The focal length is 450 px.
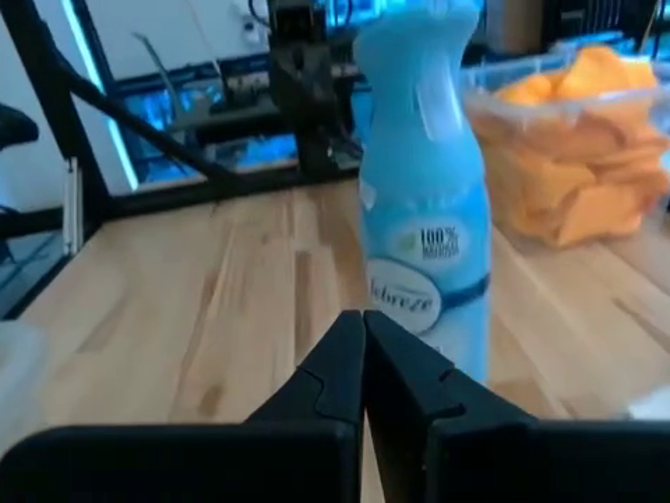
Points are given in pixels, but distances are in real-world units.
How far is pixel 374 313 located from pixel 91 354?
402mm

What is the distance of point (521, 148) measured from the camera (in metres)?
0.414

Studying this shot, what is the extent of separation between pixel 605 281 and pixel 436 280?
288 mm

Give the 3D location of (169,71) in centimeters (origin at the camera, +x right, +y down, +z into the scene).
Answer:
(-118.0, -127.8, 318.0)

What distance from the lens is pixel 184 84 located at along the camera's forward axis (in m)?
3.204

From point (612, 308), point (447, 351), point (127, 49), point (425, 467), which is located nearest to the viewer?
point (425, 467)

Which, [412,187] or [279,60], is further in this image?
[279,60]

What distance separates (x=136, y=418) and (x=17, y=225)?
59.1cm

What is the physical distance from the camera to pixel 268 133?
107.3 centimetres

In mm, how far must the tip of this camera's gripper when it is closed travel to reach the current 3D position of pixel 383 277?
93

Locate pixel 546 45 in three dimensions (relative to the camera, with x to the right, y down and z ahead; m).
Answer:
(0.992, -0.969, 2.137)

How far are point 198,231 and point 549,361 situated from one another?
48.2 centimetres

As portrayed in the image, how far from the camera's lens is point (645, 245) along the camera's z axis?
1.456ft

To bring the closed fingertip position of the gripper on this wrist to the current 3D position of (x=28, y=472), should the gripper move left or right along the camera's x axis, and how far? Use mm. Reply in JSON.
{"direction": "left", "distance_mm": 31}

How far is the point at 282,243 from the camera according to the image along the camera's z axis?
0.565m

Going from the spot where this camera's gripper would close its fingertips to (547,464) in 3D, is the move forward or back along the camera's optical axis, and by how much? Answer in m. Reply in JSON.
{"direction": "back", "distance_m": 0.075}

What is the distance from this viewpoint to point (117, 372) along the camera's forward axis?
0.388m

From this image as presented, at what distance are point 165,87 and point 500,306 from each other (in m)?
3.408

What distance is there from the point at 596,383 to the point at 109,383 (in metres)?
0.375

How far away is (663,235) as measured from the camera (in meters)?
0.454

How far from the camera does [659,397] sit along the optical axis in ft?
0.792

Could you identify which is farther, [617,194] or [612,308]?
[617,194]

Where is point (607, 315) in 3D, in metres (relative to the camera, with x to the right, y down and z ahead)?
(0.217, 0.051, 0.363)

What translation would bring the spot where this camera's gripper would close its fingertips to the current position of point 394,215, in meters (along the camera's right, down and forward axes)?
(0.016, -0.033, 0.075)

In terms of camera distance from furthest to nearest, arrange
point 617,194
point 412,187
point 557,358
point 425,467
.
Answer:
point 617,194, point 557,358, point 412,187, point 425,467

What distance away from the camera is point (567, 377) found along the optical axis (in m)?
0.314

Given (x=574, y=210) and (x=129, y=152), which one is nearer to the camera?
(x=574, y=210)
